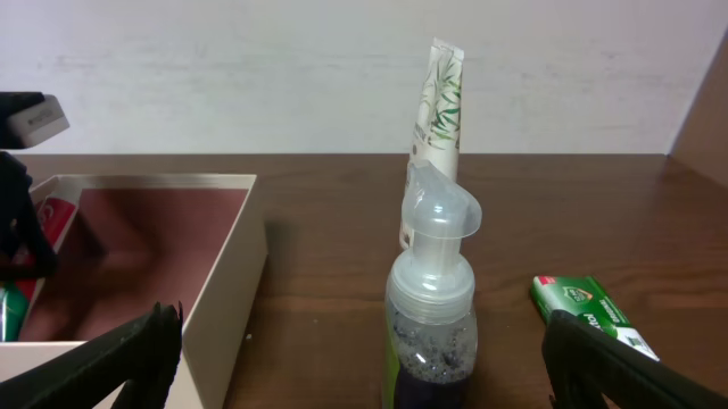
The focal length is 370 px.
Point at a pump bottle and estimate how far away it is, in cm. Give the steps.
Location: (433, 307)
Opposite edges: (387, 284), (475, 287)
Apparent size = √((475 − 387)² + (287 − 284)²) = 88 px
Real size ≈ 4.1 cm
Depth = focal length × real size ÷ apparent size = 370 × 4.1 ÷ 88 = 17.2 cm
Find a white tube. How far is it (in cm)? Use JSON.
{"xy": [438, 114], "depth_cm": 27.1}
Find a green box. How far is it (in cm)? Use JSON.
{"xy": [586, 307], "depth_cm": 28.9}
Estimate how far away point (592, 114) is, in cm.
59.2
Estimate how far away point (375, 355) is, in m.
0.286
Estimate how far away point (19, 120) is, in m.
0.235
